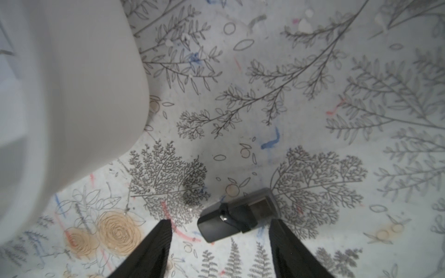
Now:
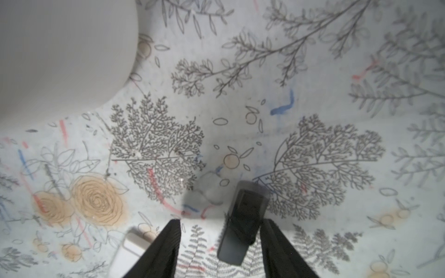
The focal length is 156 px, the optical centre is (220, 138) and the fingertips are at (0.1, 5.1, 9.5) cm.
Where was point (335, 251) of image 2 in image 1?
[339, 268]
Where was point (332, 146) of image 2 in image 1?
[318, 171]
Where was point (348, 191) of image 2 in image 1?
[340, 210]
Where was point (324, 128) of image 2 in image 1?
[309, 156]
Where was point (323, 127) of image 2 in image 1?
[308, 155]
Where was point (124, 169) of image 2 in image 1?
[141, 203]
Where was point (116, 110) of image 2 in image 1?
[133, 155]
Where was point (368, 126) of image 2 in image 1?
[347, 152]
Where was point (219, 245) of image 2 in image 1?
[229, 269]
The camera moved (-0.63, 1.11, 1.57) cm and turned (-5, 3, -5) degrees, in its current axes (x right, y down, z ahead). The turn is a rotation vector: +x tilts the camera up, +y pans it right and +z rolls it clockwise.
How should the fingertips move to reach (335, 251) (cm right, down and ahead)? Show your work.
Match in image 1: (339, 268)
Lens distortion: small
With the camera's turn undone = (339, 268) rotated by (5, -3, 5) degrees = (310, 251)
Shift in x = 310 - 335 = -25 px
Pixels from centre = 310 - 220 = 90 px
Depth = (focal length · move right - pixels from centre · move ahead) / shift = (156 · (-0.63) - 90 · 1.57) / (-25) = (-98.28 - 141.3) / (-25) = -239.58 / (-25) = 9.6 cm
Right of the camera ≈ 7.1 cm
Down from the camera ≈ 6.5 cm
Offset = (right, down, depth) - fingertips = (7.1, 6.5, 9.6) - (0.1, 5.1, 9.5) = (7.0, 1.4, 0.1) cm
If I closed now, would that point be between the fingertips? no
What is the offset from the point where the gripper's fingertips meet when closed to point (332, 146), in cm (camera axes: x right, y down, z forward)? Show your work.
Match in image 1: (318, 171)
Lens distortion: small
With the camera's turn undone = (318, 171) rotated by (5, -3, 5) degrees = (303, 164)
Shift in x = 303 - 332 = -29 px
Pixels from centre = 303 - 220 = 83 px
Depth = (focal length · move right - pixels from centre · move ahead) / shift = (156 · (-0.63) - 83 · 1.57) / (-29) = (-98.28 - 130.31) / (-29) = -228.59 / (-29) = 7.9 cm
Right of the camera = (x - centre x) · depth / focal length = (332 - 220) · 7.9 / 156 = 5.7 cm
Down from the camera = (y - centre y) · depth / focal length = (146 - 138) · 7.9 / 156 = 0.4 cm
Offset = (right, down, depth) - fingertips = (5.7, 0.4, 7.9) - (0.1, 5.1, 9.5) = (5.6, -4.7, -1.6) cm
If I closed now, would that point be between the fingertips? no
